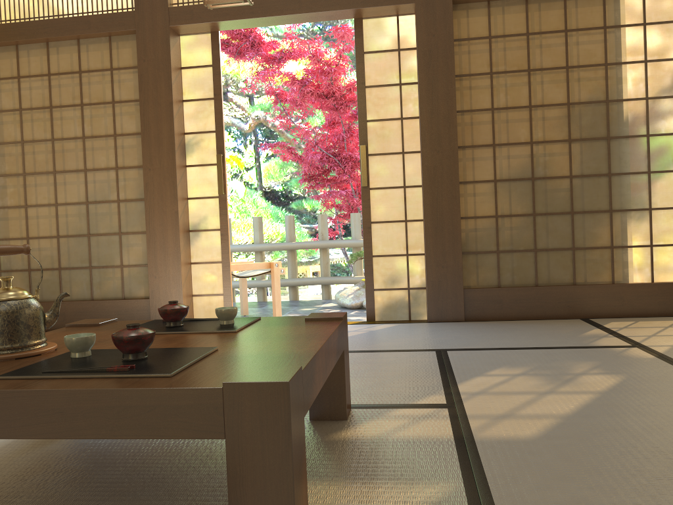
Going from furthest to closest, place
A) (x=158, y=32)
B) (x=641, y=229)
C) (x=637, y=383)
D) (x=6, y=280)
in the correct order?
(x=158, y=32)
(x=641, y=229)
(x=637, y=383)
(x=6, y=280)

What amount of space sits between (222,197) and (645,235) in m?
3.03

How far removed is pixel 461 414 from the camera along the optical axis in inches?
77.7

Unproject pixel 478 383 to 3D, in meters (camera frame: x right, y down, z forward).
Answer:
(0.58, 0.53, 2.38)

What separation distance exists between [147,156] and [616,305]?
349 centimetres

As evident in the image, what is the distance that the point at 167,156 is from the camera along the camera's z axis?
430 centimetres

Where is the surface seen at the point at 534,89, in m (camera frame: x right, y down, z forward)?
(1.37, -1.13, 4.04)

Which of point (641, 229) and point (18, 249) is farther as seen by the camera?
point (641, 229)

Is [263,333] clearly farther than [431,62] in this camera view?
No

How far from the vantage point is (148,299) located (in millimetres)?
4396

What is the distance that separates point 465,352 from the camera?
9.85 ft

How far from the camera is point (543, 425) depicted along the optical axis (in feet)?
6.01

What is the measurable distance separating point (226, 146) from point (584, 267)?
7.53 meters

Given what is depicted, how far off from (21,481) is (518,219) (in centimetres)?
340

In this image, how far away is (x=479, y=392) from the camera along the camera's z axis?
2.23 meters

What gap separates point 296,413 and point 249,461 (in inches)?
4.9

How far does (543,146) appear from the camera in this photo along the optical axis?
13.3 feet

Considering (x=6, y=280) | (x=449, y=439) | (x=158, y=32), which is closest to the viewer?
(x=6, y=280)

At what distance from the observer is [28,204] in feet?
14.9

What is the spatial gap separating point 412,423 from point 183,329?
2.63 ft

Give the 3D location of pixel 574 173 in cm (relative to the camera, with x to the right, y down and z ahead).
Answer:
(165, -55, 403)

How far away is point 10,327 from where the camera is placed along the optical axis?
151 cm

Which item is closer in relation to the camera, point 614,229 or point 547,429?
point 547,429
